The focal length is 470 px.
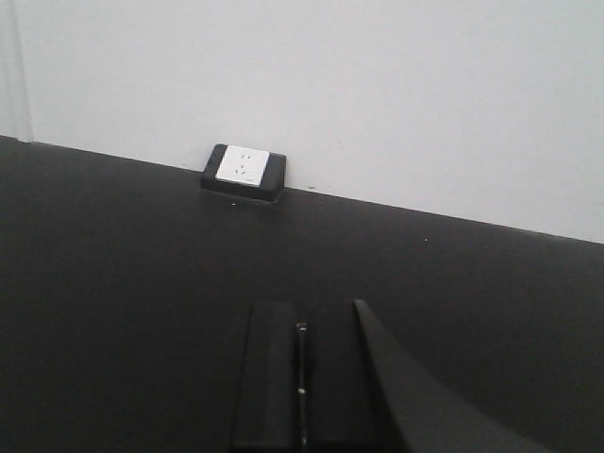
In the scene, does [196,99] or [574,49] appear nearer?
[574,49]

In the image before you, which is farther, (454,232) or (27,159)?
(27,159)

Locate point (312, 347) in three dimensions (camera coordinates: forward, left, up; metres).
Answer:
(0.102, -0.002, -0.030)

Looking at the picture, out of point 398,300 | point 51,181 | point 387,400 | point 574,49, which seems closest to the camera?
point 387,400

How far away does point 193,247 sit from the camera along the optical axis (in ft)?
2.194

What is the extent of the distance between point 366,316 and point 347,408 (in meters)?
0.031

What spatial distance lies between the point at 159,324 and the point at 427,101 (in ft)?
1.864

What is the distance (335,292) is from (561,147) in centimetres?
48.5

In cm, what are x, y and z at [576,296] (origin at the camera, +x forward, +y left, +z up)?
(66.7, -38.8, -12.0)

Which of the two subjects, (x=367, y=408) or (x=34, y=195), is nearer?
(x=367, y=408)

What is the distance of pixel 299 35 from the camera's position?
0.802m

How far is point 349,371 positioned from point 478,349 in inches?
19.67

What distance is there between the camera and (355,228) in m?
0.787

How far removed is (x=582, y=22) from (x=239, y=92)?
56.9 cm

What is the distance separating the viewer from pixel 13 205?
726 millimetres

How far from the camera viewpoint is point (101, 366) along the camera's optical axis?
0.449 metres

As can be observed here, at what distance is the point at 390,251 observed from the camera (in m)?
0.728

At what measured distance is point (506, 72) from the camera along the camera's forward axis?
30.09 inches

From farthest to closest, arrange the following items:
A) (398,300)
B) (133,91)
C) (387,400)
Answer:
(133,91) > (398,300) > (387,400)

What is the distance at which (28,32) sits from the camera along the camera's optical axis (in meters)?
0.890

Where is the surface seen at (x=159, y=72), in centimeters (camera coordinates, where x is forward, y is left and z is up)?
(87.4, 26.8, 26.3)

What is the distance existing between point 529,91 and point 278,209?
46.1 cm

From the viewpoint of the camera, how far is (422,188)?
34.25 inches
